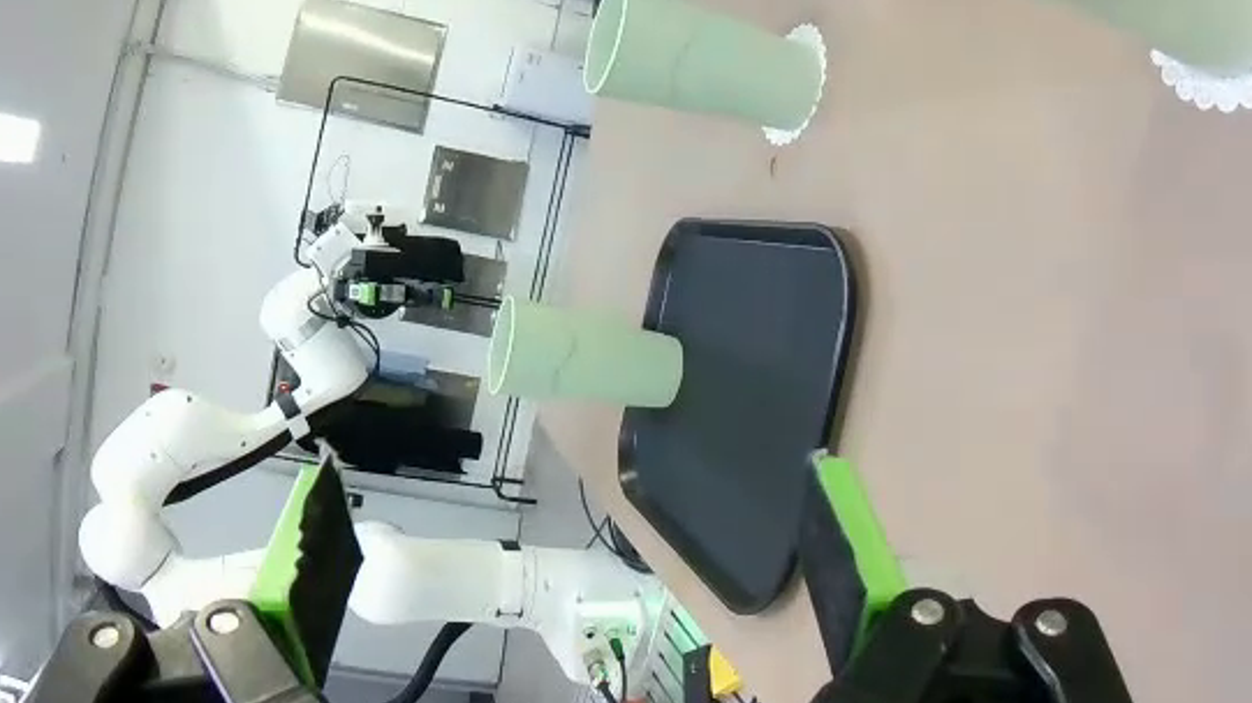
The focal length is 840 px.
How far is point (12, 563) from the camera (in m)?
3.370
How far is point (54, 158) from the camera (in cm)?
336.1
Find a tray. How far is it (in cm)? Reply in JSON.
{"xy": [755, 297], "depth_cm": 61.5}
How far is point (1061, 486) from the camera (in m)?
0.303
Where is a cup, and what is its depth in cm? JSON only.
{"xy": [549, 350], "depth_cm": 68.0}
